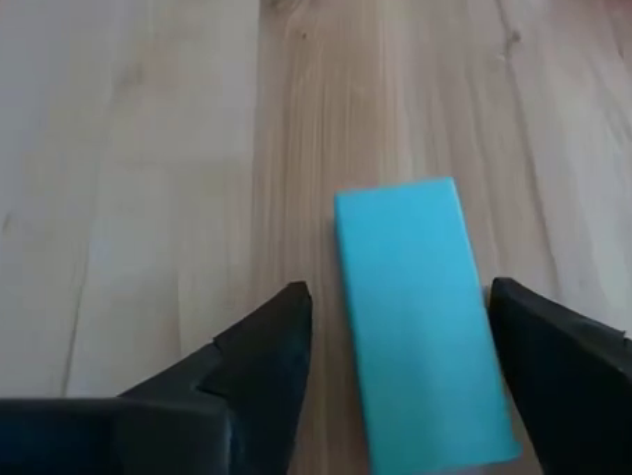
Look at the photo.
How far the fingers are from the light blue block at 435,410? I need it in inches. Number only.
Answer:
1.2
